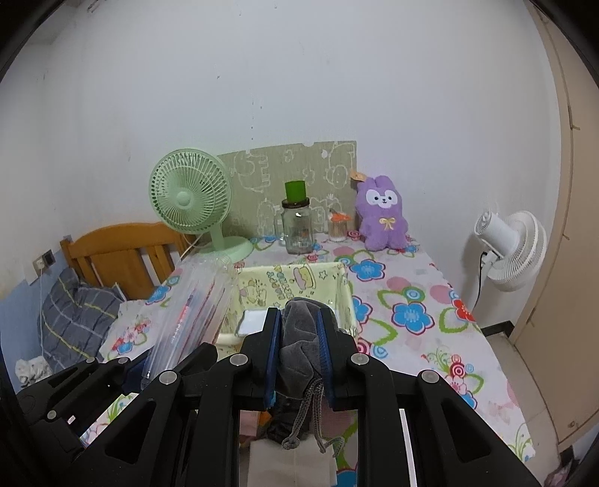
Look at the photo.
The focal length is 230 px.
> What distance is the spot at pixel (433, 181) from the camera at? Roughly is fine.
About 62 cm
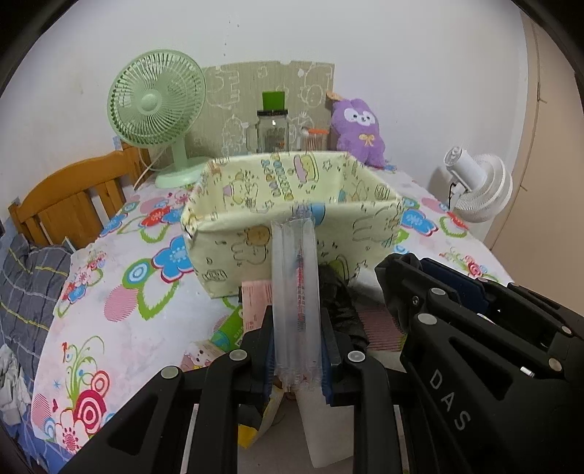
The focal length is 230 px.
> What distance is the spot at pixel (453, 99) from the camera at? Roughly is fine.
About 52 cm
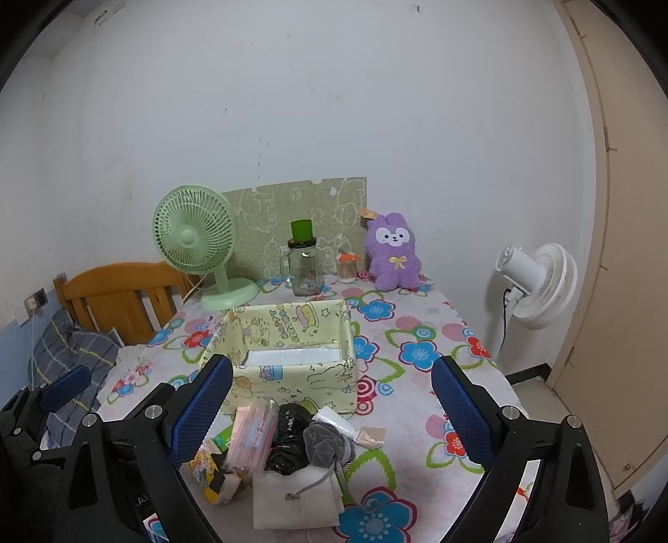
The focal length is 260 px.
> What distance is the spot at pixel (401, 380) from the camera at? Roughly is fine.
About 36 cm
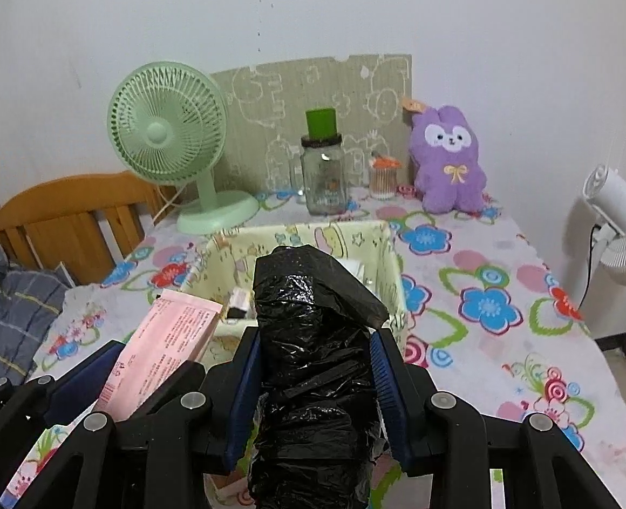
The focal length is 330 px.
> What distance is the spot at pixel (313, 387) from the camera at? Roughly is fine.
About 10 cm
